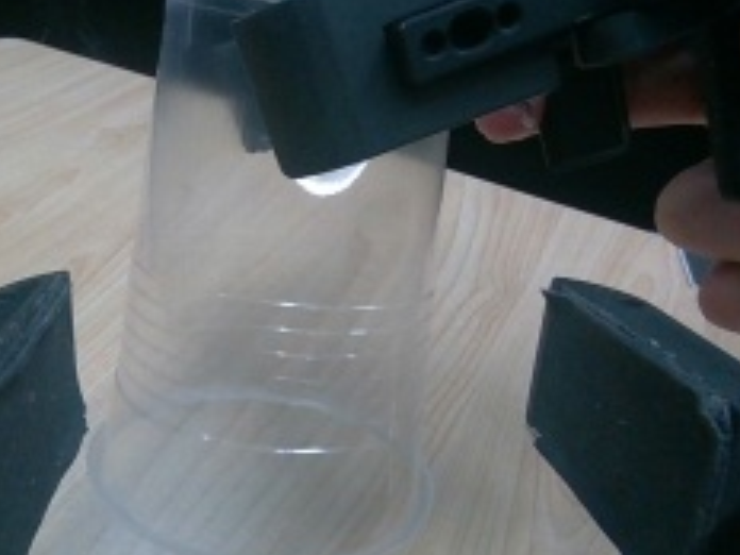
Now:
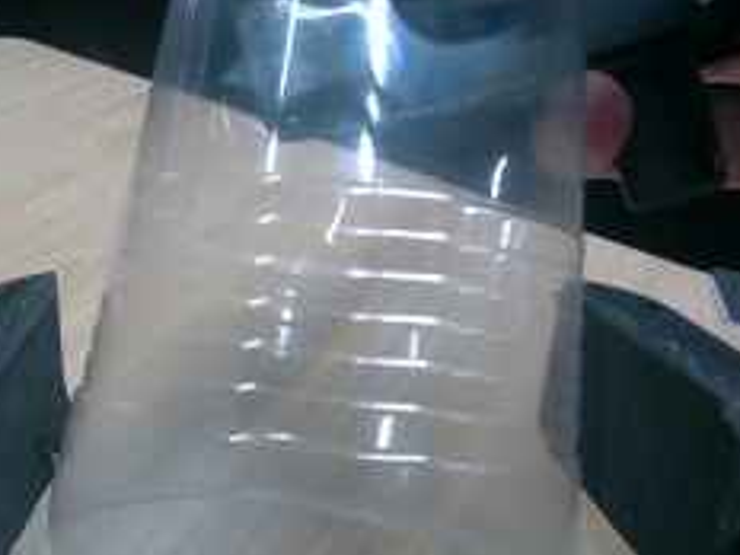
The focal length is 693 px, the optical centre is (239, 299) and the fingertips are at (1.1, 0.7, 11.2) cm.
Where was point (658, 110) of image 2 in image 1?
[574, 102]
